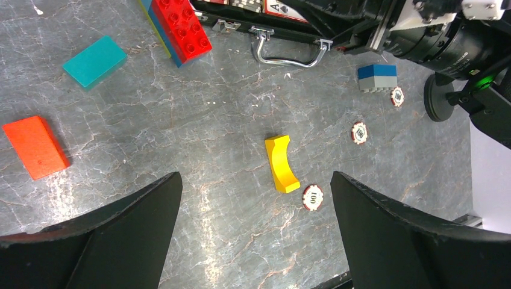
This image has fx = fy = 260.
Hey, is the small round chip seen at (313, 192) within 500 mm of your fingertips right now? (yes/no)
Yes

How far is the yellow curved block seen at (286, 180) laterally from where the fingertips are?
Right by 39 mm

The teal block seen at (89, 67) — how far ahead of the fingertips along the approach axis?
128 mm

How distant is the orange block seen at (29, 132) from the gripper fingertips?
206 mm

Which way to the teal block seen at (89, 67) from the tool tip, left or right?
Left

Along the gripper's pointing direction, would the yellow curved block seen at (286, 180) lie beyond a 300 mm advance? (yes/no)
No

